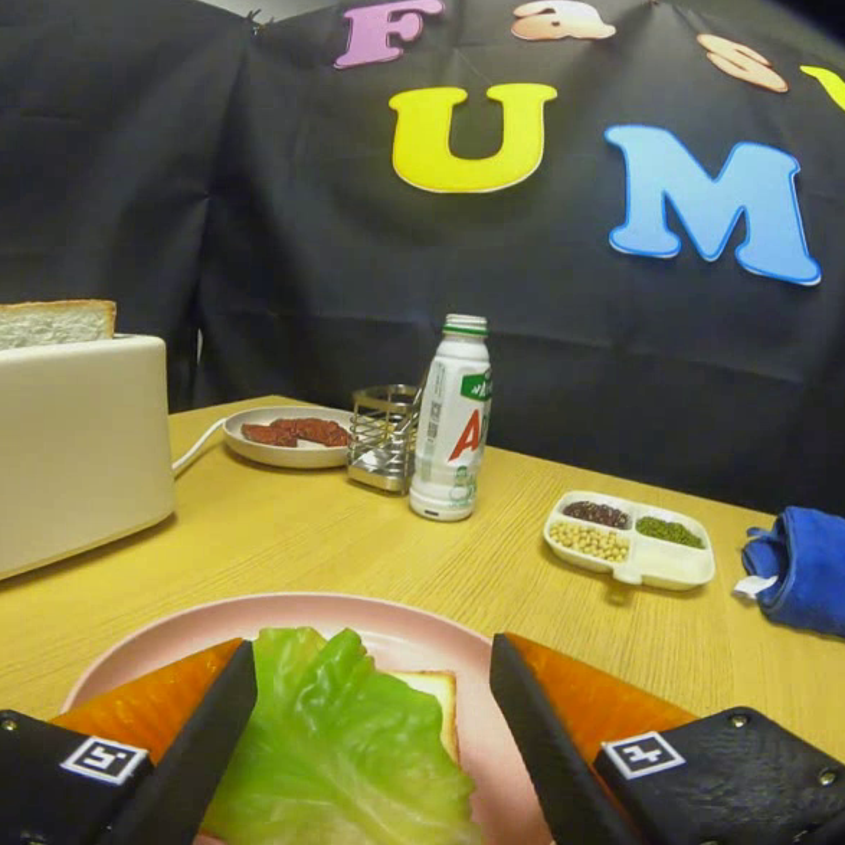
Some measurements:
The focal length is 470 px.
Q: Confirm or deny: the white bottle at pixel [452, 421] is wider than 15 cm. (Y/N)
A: N.
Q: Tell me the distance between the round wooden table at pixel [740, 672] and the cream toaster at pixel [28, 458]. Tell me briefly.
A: Looks like 48.6 cm.
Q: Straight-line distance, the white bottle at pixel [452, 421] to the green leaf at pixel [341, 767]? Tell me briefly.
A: Close to 32.4 cm.
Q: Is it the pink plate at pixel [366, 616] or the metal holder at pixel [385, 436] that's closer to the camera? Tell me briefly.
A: Looks like the pink plate.
